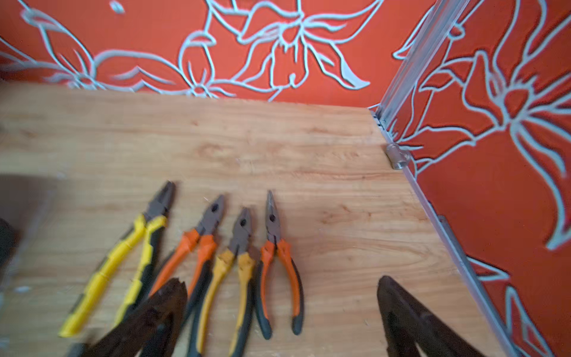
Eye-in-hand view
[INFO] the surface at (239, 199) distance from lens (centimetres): 31
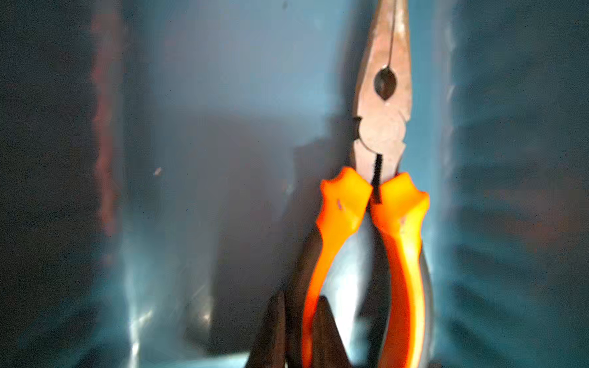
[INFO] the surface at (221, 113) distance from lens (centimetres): 9
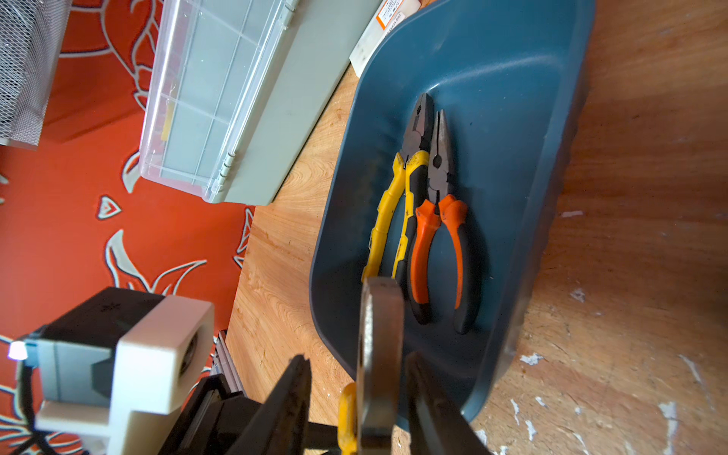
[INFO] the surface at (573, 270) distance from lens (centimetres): 15
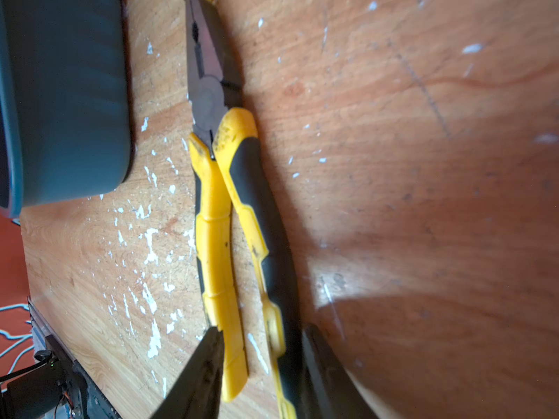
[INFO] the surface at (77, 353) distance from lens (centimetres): 32
